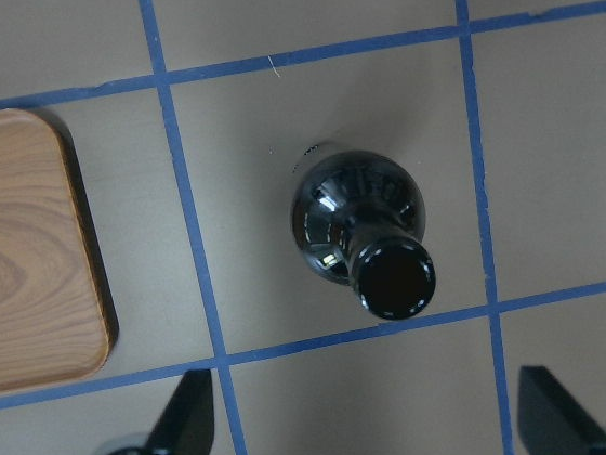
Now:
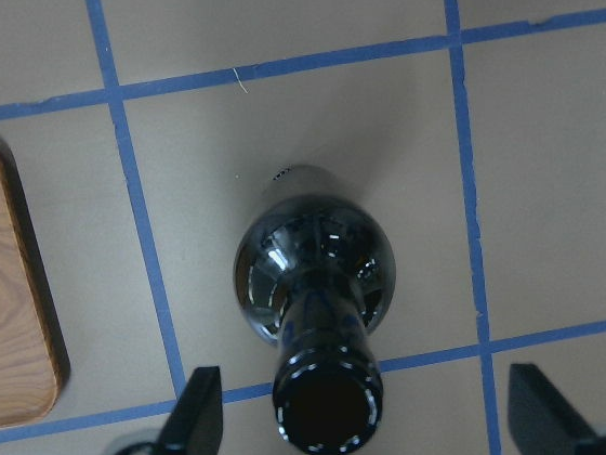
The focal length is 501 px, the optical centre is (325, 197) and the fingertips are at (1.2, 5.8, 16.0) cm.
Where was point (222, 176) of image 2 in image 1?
[257, 153]
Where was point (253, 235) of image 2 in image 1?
[304, 190]
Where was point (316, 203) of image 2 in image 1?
[356, 157]
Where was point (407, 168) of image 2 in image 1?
[422, 144]
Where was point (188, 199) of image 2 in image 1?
[227, 174]
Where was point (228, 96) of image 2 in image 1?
[263, 81]
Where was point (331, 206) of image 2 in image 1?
[370, 159]
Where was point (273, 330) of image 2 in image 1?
[327, 262]
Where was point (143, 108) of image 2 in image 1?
[187, 92]
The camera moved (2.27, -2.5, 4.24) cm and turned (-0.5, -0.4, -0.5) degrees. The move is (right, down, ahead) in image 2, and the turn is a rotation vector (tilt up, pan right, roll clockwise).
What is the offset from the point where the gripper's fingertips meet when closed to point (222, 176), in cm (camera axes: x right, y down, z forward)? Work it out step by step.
Match in image 1: (257, 153)
Lens distortion: small
Corrected for the turn = (257, 153) rotated by (0.5, 0.4, 0.5) degrees = (261, 148)
Disparity in x = 261 - 222 = 39 px
Pixels from centre = 261 - 325 = -64 px
Depth = (focal length * move right - pixels from centre * move ahead) / disparity = (501 * 2.27 - (-64) * 4.24) / 39 = (1137.27 - (-271.36)) / 39 = 1408.63 / 39 = 36.1 cm
Right of the camera = (x - centre x) * depth / focal length = (222 - 325) * 36.1 / 501 = -7.4 cm
Down from the camera = (y - centre y) * depth / focal length = (176 - 197) * 36.1 / 501 = -1.5 cm
Offset = (right, down, depth) - fingertips = (-7.4, -1.5, 36.1) - (1.2, 5.8, 16.0) = (-8.6, -7.3, 20.1) cm
Between the fingers? no
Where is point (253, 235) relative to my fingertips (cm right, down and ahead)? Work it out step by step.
Match in image 1: (304, 190)
Lens distortion: small
Corrected for the turn = (304, 190) rotated by (0.5, 0.4, 0.5) degrees = (308, 185)
Disparity in x = 308 - 253 = 55 px
Pixels from centre = 308 - 325 = -17 px
Depth = (focal length * move right - pixels from centre * move ahead) / disparity = (501 * 2.27 - (-17) * 4.24) / 55 = (1137.27 - (-72.08)) / 55 = 1209.35 / 55 = 22.0 cm
Right of the camera = (x - centre x) * depth / focal length = (253 - 325) * 22.0 / 501 = -3.2 cm
Down from the camera = (y - centre y) * depth / focal length = (235 - 197) * 22.0 / 501 = 1.7 cm
Offset = (right, down, depth) - fingertips = (-3.2, 1.7, 22.0) - (1.2, 5.8, 16.0) = (-4.4, -4.1, 6.0) cm
Between the fingers? no
